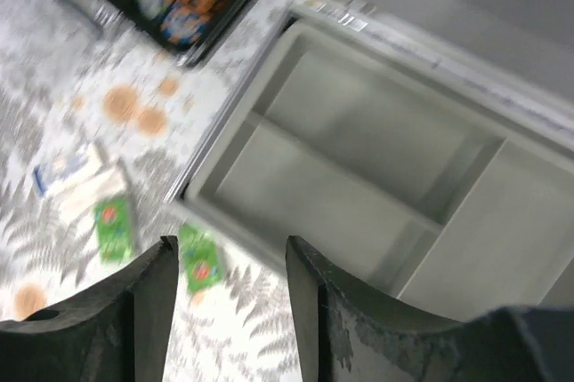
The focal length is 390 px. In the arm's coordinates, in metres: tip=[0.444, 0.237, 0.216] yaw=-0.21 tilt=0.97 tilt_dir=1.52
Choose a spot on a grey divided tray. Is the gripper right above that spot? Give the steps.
Grey divided tray: pixel (362, 162)
Where the gripper would land: (274, 236)
Gap right in the image ≈ 0.062 m
Gap up in the image ≈ 0.051 m
Image right, in the arm's axes = (cos(yaw), sin(yaw)) = (cos(-0.21), sin(-0.21)) = (0.978, -0.208)
Image up, in the arm's axes = (-sin(yaw), cos(yaw)) = (0.208, 0.978)
Move = gap right × image right + gap up × image up = 0.062 × (0.978, -0.208) + 0.051 × (0.208, 0.978) = (0.071, 0.037) m
New position = tip + move = (0.444, 0.237) + (0.071, 0.037) = (0.515, 0.274) m
Length of the move = √(0.071² + 0.037²) = 0.080 m
Lined up (within 0.02 m)? 0.080 ≥ 0.02, so no
